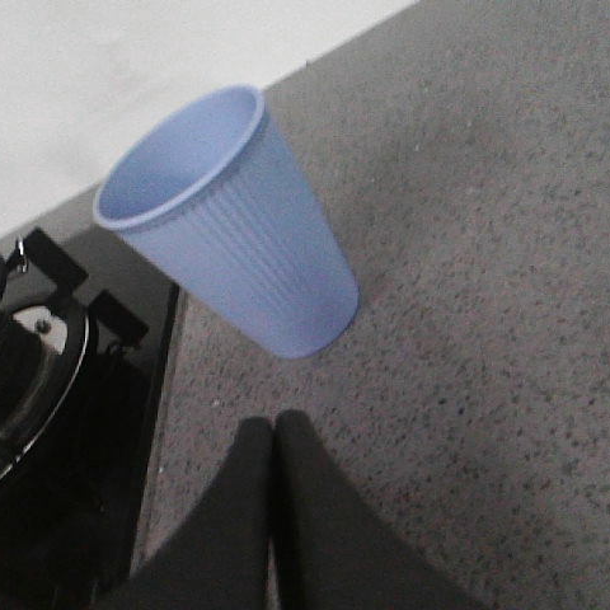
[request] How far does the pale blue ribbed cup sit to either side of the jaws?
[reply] left 0.9 inches
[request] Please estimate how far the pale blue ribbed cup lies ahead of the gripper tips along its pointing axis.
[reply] 4.7 inches
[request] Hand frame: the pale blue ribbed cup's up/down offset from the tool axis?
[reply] up 1.0 inches
